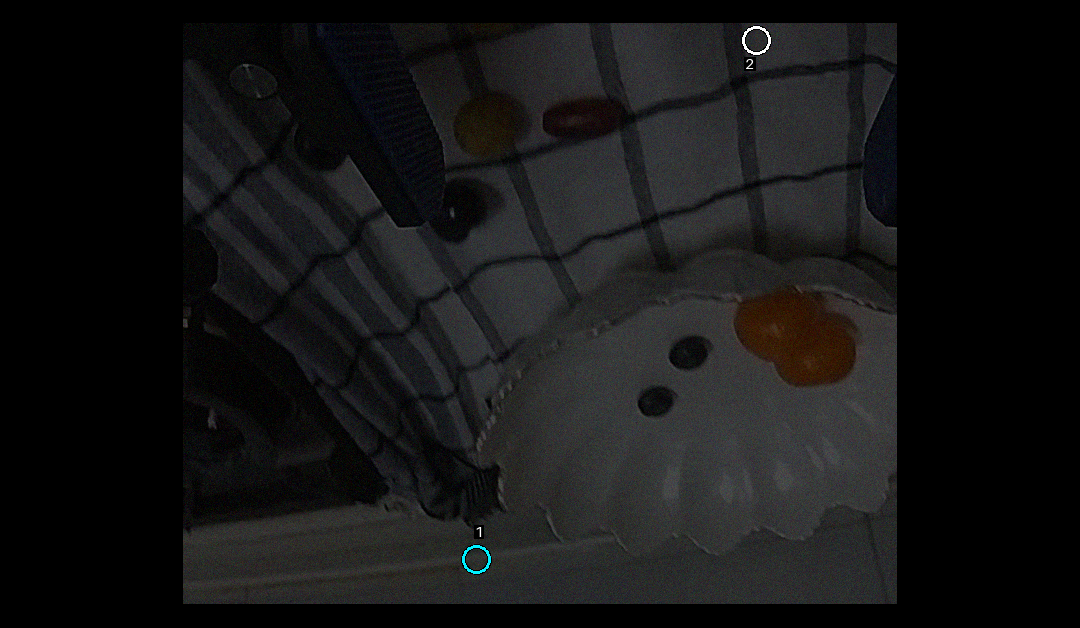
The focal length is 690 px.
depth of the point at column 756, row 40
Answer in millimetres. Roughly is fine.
252
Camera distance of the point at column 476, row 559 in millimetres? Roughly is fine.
543
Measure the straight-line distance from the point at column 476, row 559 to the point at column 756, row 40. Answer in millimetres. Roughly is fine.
451
